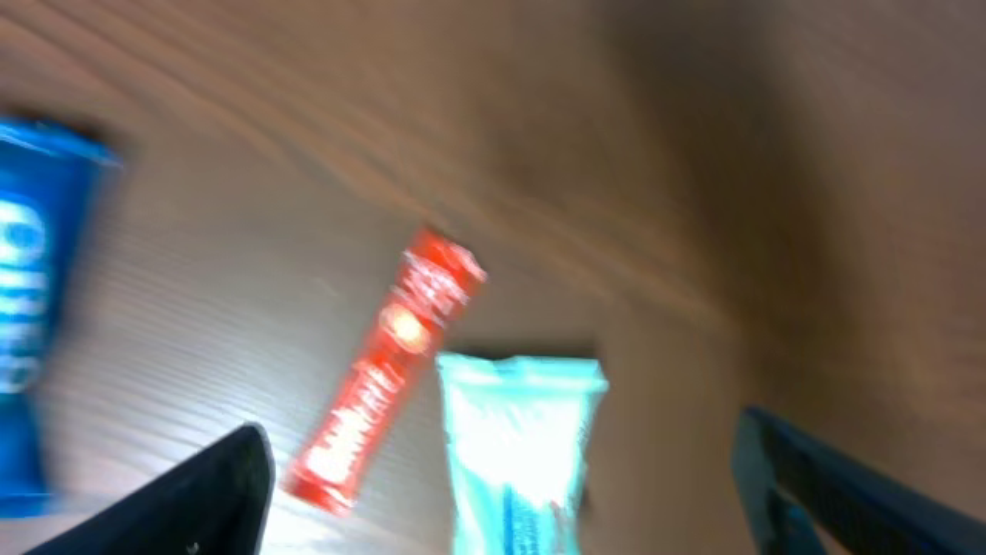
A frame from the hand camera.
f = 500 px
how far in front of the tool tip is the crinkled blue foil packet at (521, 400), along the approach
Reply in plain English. Moving straight along its axis, the tool tip reaches the level of the crinkled blue foil packet at (521, 400) after 16.2 cm.
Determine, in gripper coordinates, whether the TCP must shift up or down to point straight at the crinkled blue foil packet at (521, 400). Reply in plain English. In the end effector's frame, the vertical direction toward the crinkled blue foil packet at (521, 400) is down.
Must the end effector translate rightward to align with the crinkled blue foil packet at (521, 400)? Yes.
